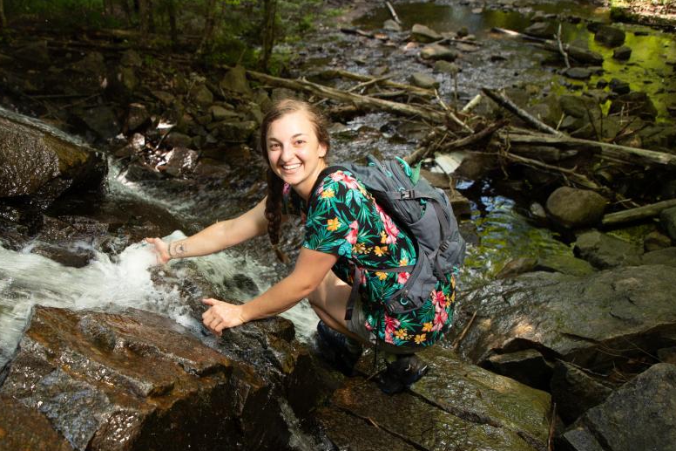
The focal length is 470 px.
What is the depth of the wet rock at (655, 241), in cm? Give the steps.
Edge pixels: (643, 241), (671, 241)
Actual size ≈ 35.4 cm
Size in pixels = 671 - 643 = 28 px
Distance = focal length * actual size / size in pixels = 470 * 35.4 / 28 = 594.2 cm
